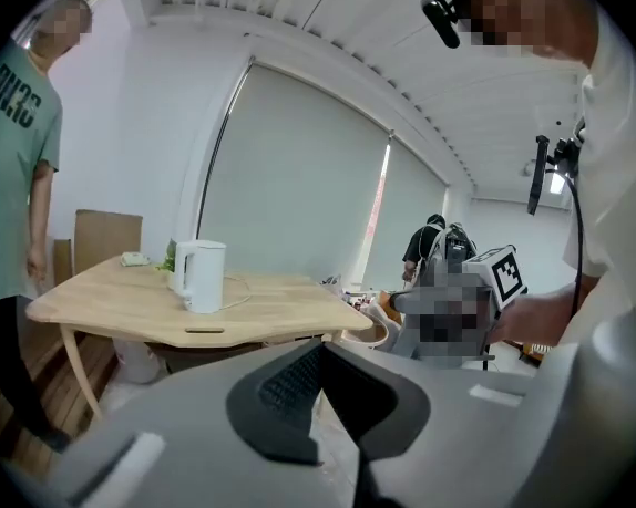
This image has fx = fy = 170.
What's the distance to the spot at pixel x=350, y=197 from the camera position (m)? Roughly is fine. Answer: 1.8 m
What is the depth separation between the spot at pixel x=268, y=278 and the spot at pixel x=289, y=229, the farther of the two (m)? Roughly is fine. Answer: 0.4 m
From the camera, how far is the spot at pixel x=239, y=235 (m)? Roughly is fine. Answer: 1.3 m
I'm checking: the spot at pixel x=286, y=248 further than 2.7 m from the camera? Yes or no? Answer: No
